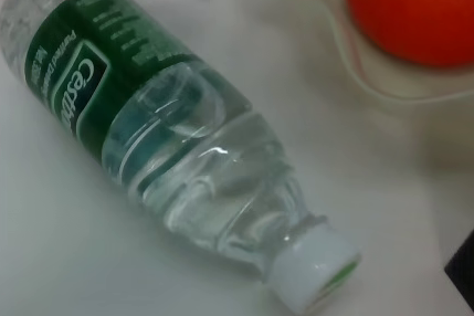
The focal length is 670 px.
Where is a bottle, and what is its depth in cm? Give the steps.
Position in the image: (168, 175)
Edge pixels: (122, 190), (229, 83)
Size in pixels = sqrt((229 - 122)^2 + (190 - 83)^2) = 151 px
Physical size: about 5.7 cm
Depth = focal length * physical size / size in pixels = 670 * 5.7 / 151 = 25.3 cm
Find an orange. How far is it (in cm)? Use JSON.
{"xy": [432, 7], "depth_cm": 29.4}
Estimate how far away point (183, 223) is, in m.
0.241
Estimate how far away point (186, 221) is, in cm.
24.0
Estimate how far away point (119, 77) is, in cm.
24.7
